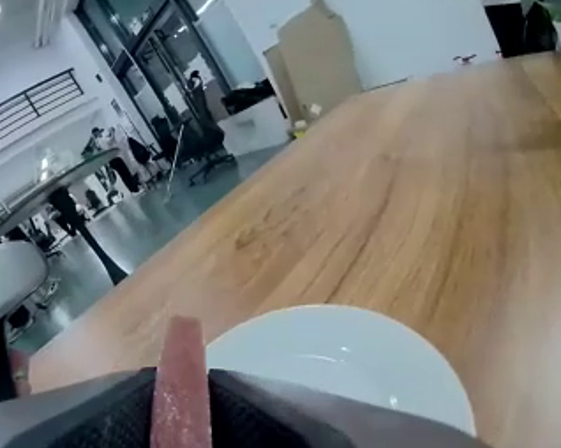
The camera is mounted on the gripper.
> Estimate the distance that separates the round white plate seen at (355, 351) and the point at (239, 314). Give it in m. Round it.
Approximately 0.1 metres.
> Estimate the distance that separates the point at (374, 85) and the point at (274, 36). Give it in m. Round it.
Approximately 1.2 metres.
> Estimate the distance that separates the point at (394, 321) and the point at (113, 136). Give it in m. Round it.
Approximately 6.3 metres.
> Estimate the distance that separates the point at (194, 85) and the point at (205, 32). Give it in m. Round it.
Approximately 1.3 metres.
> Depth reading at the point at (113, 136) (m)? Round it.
Approximately 4.9 metres.
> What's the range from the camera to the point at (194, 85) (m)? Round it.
Approximately 2.9 metres.
